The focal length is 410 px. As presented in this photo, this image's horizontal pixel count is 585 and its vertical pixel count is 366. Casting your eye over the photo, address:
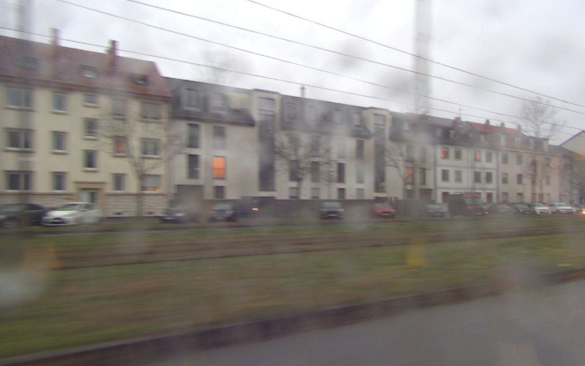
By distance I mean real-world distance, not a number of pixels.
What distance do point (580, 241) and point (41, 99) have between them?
34991mm

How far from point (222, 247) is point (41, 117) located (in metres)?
28.6

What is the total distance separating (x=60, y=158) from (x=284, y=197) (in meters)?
21.7

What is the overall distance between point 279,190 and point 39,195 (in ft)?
72.9

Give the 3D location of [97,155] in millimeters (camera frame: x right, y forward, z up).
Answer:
(-16349, 33586, 2189)

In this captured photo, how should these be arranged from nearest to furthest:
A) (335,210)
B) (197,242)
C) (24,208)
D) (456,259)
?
(456,259), (197,242), (24,208), (335,210)

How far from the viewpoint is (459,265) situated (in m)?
7.67

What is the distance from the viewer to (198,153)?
38.6 m

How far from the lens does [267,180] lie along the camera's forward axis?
1694 inches

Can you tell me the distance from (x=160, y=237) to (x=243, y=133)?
2934 centimetres

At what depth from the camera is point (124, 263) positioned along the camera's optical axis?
293 inches

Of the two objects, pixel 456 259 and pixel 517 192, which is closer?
pixel 456 259

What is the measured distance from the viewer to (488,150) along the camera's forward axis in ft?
213

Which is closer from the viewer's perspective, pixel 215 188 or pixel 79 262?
pixel 79 262

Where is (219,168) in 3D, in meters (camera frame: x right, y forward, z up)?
(-7.27, 40.05, 1.33)

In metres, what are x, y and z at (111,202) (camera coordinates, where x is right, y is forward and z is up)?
(-15.43, 34.11, -1.62)

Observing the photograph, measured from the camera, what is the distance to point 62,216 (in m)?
22.2

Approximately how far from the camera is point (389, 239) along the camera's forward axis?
12.5 meters

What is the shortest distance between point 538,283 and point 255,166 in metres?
35.8

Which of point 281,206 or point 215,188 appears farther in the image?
point 281,206

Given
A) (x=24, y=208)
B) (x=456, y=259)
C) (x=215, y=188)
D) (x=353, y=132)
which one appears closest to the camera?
(x=456, y=259)

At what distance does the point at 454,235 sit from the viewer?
557 inches

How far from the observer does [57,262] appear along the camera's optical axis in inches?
306
